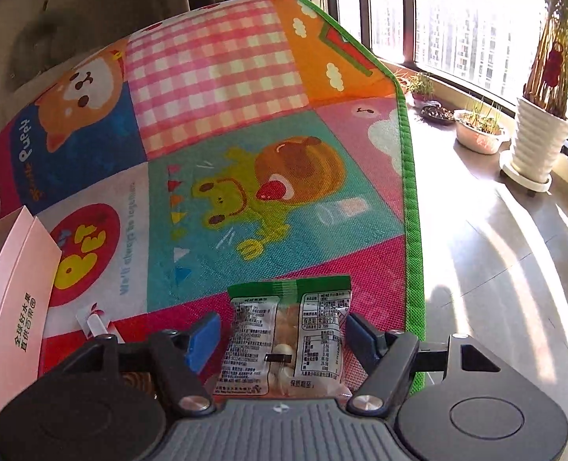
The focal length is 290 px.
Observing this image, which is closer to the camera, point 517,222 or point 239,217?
point 239,217

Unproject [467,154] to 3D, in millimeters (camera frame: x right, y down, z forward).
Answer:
(962, -414, 1293)

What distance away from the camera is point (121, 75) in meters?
0.279

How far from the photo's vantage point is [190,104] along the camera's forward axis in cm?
30.1

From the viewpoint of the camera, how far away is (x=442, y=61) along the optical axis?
1.778 meters

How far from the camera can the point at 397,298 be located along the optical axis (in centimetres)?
16.9

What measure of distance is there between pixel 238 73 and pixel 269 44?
0.182 feet

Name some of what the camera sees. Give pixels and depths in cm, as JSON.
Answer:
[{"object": "play mat", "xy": [214, 148], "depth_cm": 30.0}, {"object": "green-topped snack packet", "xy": [291, 344], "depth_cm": 11.9}]

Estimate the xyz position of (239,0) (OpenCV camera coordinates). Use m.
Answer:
(-0.060, -0.323, 0.312)

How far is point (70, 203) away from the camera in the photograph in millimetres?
283

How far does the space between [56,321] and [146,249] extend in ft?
0.339

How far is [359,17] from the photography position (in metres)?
2.405

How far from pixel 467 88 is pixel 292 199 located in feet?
6.551

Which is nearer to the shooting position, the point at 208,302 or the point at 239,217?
the point at 208,302

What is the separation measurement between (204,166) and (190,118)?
69 mm

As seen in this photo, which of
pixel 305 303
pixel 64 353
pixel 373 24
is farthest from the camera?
pixel 373 24

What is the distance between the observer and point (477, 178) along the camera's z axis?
1.147 meters

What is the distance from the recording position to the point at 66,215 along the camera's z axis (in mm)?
274
